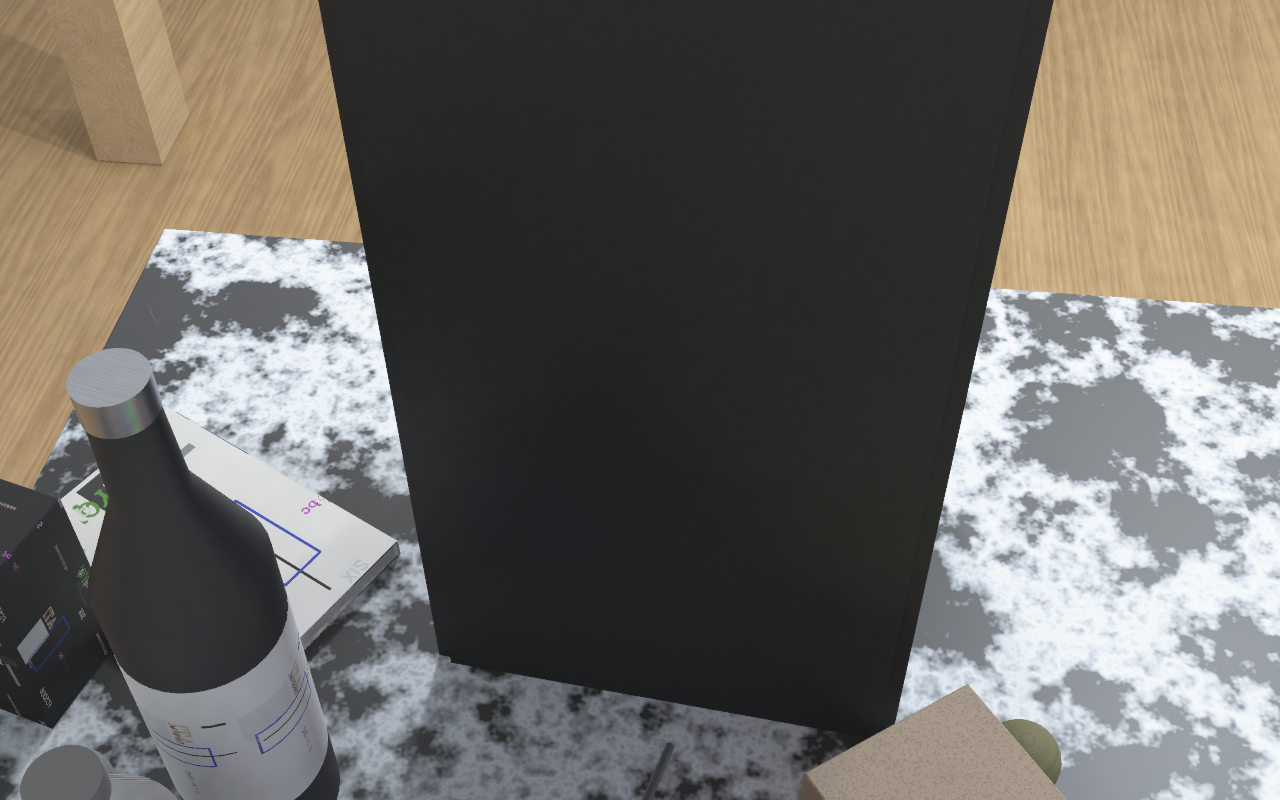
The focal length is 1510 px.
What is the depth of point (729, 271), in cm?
57.2
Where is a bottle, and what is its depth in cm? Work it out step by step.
Pixel: (195, 606)
Opposite edges: (95, 612), (275, 557)
Apparent size = √((275 - 95)² + (612 - 557)²) = 188 px
Actual size ≈ 7.4 cm
Distance from the camera = focal length × actual size / apparent size = 1510 × 7.4 / 188 = 59.4 cm
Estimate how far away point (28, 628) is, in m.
0.748
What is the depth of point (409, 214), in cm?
58.5
